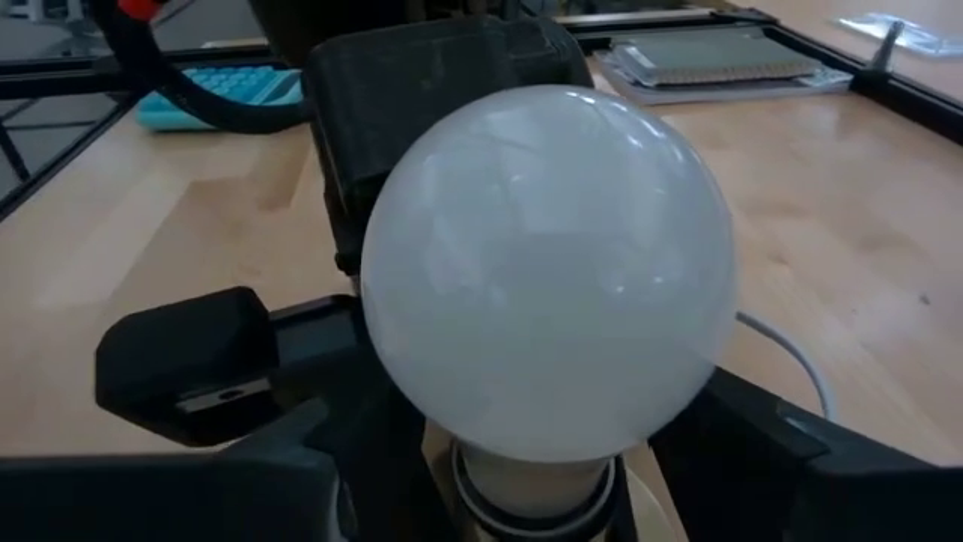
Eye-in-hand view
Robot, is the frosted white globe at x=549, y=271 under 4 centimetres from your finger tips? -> no
